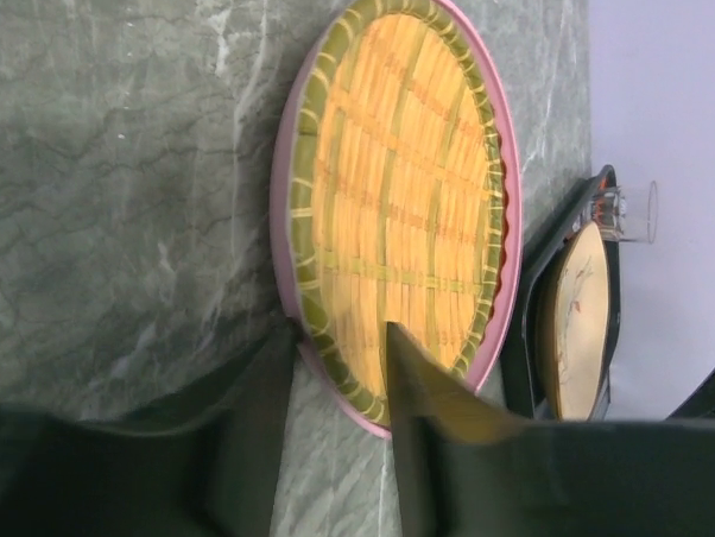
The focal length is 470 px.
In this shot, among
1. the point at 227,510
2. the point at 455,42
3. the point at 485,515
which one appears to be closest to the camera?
the point at 485,515

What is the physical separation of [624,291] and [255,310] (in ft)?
1.974

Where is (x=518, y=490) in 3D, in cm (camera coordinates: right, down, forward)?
(1.2, 1.7, 3.5)

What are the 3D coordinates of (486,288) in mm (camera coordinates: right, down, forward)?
(73, 11, 263)

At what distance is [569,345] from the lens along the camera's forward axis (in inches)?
18.50

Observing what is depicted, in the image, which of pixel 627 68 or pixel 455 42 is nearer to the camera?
pixel 455 42

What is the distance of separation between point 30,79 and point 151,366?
0.082 meters

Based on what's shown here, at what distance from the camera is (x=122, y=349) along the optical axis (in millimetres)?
131

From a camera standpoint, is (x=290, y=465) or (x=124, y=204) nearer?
(x=124, y=204)

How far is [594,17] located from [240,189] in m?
0.547

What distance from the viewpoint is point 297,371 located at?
0.608 feet

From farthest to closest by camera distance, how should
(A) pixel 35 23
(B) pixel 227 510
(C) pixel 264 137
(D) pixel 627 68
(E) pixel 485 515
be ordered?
(D) pixel 627 68, (C) pixel 264 137, (A) pixel 35 23, (B) pixel 227 510, (E) pixel 485 515

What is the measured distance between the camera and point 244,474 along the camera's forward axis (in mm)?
84

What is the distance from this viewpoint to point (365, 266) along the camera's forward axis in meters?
0.191

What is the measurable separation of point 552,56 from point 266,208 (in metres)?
0.368

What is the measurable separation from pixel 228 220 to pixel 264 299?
1.27 inches

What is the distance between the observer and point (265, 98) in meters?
0.167

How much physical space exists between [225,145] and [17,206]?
0.210 ft

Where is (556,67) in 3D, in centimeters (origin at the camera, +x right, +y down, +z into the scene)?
(18.5, -18.7, 43.0)

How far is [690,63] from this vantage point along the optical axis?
1.625 ft

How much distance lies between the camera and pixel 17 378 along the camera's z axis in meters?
0.112

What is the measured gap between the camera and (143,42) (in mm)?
132

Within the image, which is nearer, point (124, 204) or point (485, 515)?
point (485, 515)
